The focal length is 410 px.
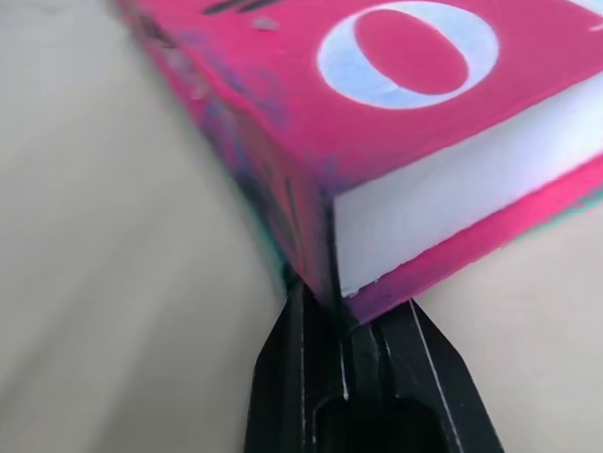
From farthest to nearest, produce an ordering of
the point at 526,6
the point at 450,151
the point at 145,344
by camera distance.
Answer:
the point at 145,344, the point at 526,6, the point at 450,151

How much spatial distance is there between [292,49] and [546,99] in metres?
0.045

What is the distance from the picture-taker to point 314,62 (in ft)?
0.247

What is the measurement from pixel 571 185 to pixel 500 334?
0.128 ft

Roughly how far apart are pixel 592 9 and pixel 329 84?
52 mm

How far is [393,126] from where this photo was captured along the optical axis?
0.203 feet

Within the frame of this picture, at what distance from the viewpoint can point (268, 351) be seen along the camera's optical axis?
0.063 meters

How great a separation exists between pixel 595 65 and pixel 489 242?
3.3cm

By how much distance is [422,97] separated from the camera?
0.216 feet

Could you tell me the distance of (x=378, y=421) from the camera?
0.061 m

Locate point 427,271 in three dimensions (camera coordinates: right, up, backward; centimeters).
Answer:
(2.2, -0.8, -7.0)

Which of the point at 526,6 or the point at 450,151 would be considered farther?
the point at 526,6

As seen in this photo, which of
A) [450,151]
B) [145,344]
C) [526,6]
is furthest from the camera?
[145,344]

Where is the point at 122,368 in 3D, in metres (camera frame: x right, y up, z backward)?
(-0.048, -0.038, -0.106)

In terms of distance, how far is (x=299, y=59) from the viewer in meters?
0.076

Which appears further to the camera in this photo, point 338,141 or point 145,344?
point 145,344

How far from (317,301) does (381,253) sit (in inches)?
0.57

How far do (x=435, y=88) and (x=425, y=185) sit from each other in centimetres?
1.9

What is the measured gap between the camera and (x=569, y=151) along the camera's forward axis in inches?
2.88

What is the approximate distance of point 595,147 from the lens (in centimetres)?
7.5

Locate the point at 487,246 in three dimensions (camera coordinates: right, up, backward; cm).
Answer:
(3.4, -0.4, -7.4)

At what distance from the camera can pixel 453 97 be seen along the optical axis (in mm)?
65

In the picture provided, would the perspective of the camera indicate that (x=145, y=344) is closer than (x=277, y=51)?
No
